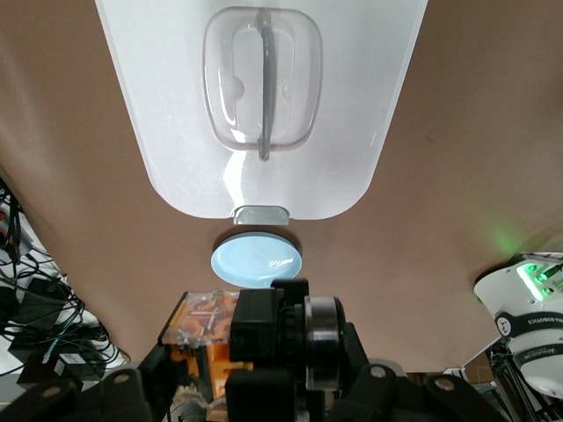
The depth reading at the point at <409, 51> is 0.27 m.
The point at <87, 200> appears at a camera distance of 0.58 m.
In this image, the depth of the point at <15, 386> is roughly 0.95 m.
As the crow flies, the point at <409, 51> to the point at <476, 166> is 0.35 m.
